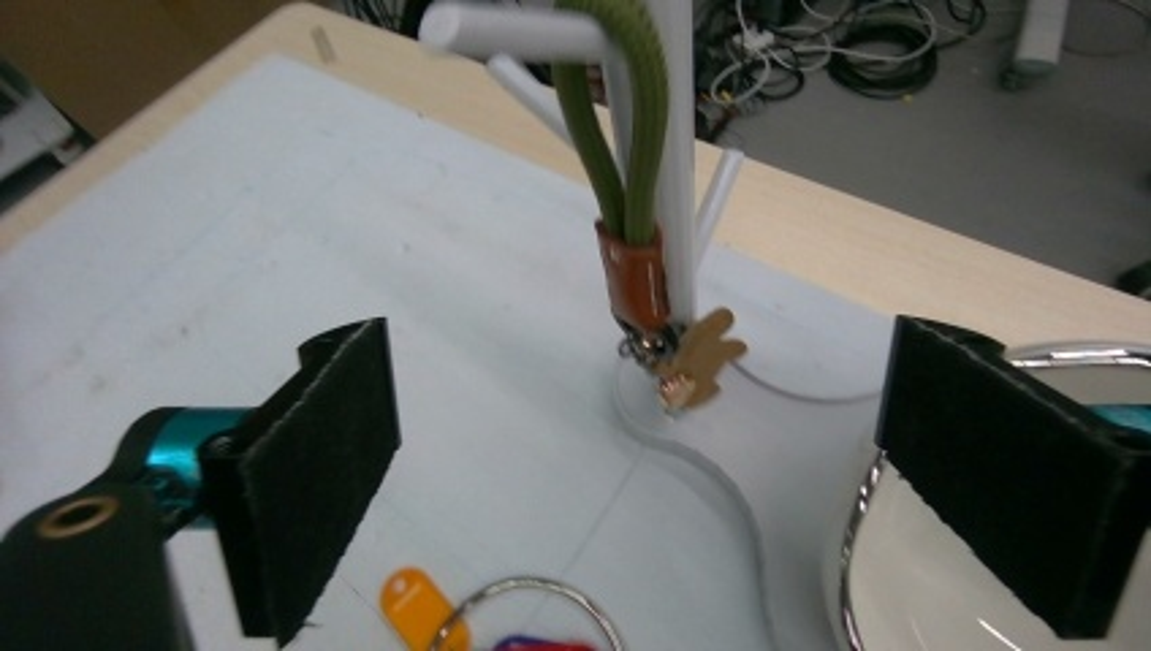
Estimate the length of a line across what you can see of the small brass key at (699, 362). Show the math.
Real size: about 4.3 cm
Edges: (666, 404), (734, 320)
Size in the image = sqrt((734 - 666)^2 + (404 - 320)^2) = 108 px
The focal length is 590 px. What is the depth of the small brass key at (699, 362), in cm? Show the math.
Depth = focal length * real size / size in the image = 590 * 4.3 / 108 = 23.5 cm
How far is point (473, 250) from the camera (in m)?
0.348
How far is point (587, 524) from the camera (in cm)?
25.6
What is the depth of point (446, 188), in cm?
37.9
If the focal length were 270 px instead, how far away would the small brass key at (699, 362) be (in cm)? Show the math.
Depth = focal length * real size / size in the image = 270 * 4.3 / 108 = 10.8 cm
